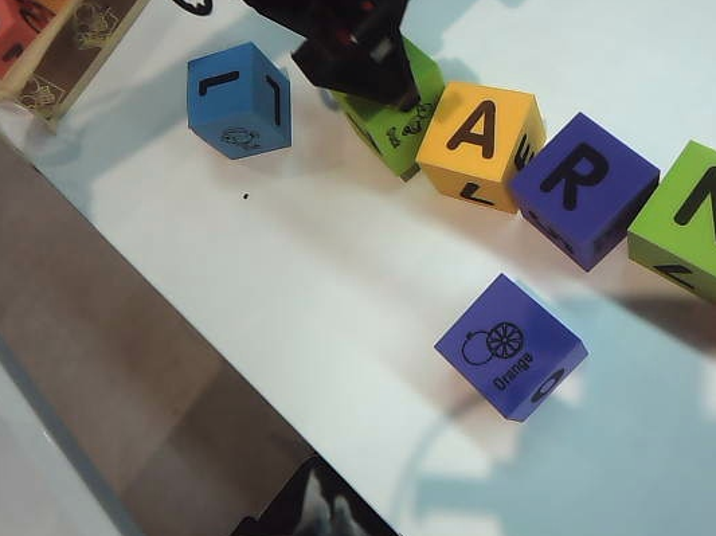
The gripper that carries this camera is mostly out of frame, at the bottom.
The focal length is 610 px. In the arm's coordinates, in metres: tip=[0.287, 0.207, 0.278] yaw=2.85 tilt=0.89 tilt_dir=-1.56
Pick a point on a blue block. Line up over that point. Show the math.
Blue block: at (239, 108)
Where the gripper would land: (544, 486)
Error right in the image ~ -0.176 m
Error up in the image ~ 0.231 m
Image right, in the arm's axes = (cos(yaw), sin(yaw)) = (cos(2.85), sin(2.85)) = (-0.958, 0.287)
Image up, in the arm's axes = (-sin(yaw), cos(yaw)) = (-0.287, -0.958)
Move = error right * image right + error up * image up = -0.176 * (-0.958, 0.287) + 0.231 * (-0.287, -0.958) = (0.102, -0.272) m
Target = tip + move = (0.287, 0.207) + (0.102, -0.272) = (0.389, -0.065) m
Length of the move = sqrt(0.102**2 + (-0.272)**2) = 0.290 m
Lined up to begin with (within 0.02 m)? 0.290 >= 0.02, so no
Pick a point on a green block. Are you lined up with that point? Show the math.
Green block: at (392, 132)
Where the gripper would land: (544, 486)
Error right in the image ~ -0.068 m
Error up in the image ~ 0.195 m
Image right, in the arm's axes = (cos(yaw), sin(yaw)) = (cos(2.85), sin(2.85)) = (-0.958, 0.287)
Image up, in the arm's axes = (-sin(yaw), cos(yaw)) = (-0.287, -0.958)
Move = error right * image right + error up * image up = -0.068 * (-0.958, 0.287) + 0.195 * (-0.287, -0.958) = (0.009, -0.206) m
Target = tip + move = (0.287, 0.207) + (0.009, -0.206) = (0.296, 0.001) m
Length of the move = sqrt(0.009**2 + (-0.206)**2) = 0.206 m
Lined up (within 0.02 m)? 0.206 >= 0.02, so no
